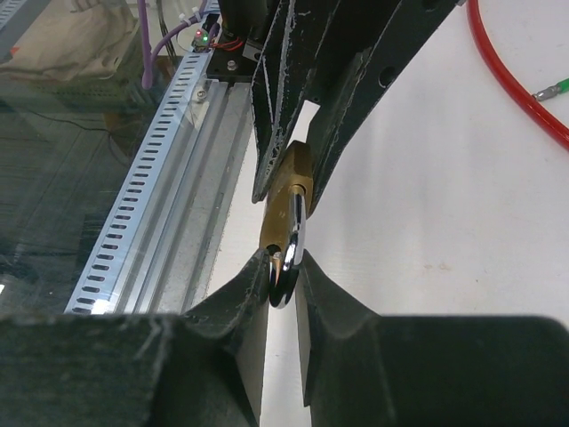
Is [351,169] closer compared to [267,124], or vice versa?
[267,124]

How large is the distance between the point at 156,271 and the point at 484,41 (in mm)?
456

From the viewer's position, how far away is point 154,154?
1.287 ft

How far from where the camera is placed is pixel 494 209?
0.318 metres

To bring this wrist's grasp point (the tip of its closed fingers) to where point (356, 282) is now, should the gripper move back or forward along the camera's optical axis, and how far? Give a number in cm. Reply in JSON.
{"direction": "forward", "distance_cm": 14.8}

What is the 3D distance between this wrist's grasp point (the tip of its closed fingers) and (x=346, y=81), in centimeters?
8.8

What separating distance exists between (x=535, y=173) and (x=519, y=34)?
215mm

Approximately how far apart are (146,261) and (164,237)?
2.7cm

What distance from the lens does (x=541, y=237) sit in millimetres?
301

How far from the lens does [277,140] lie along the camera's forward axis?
163 millimetres

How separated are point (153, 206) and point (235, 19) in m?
0.267

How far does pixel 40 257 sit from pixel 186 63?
299mm

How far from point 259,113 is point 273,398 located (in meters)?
0.207

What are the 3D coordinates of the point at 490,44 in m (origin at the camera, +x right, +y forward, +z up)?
(0.245, 0.411, 0.206)

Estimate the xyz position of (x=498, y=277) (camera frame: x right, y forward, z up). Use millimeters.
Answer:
(179, 288, -51)

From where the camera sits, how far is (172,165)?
382mm

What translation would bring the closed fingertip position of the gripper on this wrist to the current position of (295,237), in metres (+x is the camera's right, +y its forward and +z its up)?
(0.005, -0.028, 0.010)

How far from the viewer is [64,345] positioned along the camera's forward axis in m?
0.033

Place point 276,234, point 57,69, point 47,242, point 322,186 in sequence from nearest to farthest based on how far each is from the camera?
1. point 276,234
2. point 322,186
3. point 47,242
4. point 57,69

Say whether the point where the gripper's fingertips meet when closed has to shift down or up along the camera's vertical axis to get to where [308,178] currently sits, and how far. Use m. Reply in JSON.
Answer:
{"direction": "up", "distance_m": 0.033}

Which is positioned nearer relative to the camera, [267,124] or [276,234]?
[276,234]

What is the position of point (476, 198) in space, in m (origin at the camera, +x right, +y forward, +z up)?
(0.180, 0.325, 0.016)

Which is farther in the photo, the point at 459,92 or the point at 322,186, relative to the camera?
the point at 459,92

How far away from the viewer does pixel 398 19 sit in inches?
5.52

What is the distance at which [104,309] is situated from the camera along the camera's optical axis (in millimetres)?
308

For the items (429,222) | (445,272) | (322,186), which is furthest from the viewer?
(429,222)

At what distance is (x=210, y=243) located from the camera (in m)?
0.332
